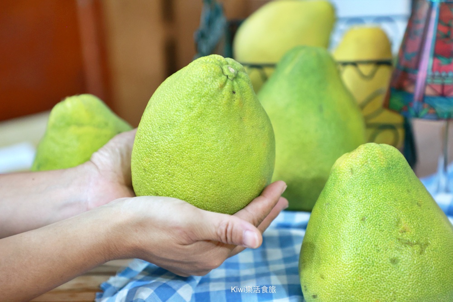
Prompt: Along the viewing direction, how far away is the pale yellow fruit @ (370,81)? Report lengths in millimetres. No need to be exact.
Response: 835 mm

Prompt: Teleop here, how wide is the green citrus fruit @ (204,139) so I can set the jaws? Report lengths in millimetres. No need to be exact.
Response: 123 mm

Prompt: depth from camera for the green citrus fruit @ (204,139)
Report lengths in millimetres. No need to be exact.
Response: 498 mm

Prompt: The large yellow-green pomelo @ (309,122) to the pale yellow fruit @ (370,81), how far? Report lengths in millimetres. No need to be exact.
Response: 199 mm

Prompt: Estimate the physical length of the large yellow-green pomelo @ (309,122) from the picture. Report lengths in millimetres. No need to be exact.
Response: 182 mm

